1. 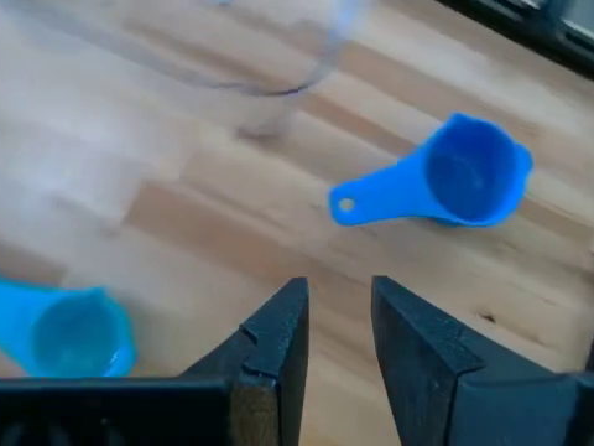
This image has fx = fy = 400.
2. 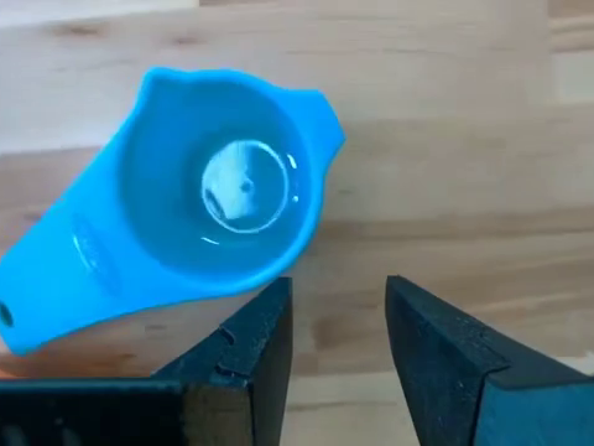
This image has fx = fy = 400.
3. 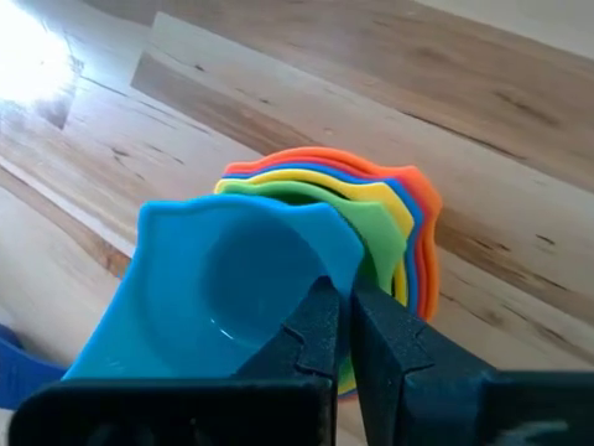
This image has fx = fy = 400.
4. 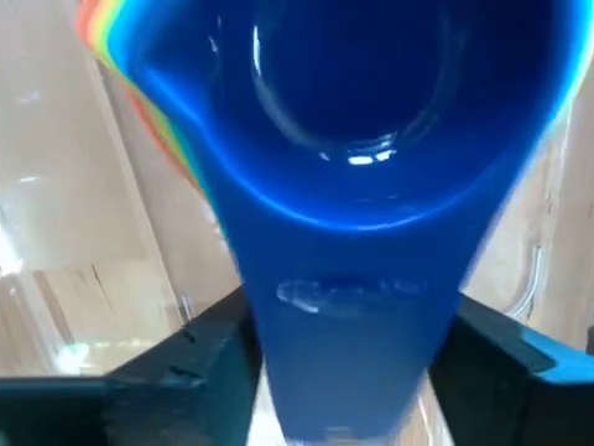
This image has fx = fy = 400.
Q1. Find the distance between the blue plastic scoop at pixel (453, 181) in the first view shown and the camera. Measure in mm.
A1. 318 millimetres

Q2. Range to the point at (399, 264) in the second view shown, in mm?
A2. 140 millimetres

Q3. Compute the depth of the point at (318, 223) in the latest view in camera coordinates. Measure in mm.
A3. 64 millimetres

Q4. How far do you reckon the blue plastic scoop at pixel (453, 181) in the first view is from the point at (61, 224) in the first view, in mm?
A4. 298 millimetres

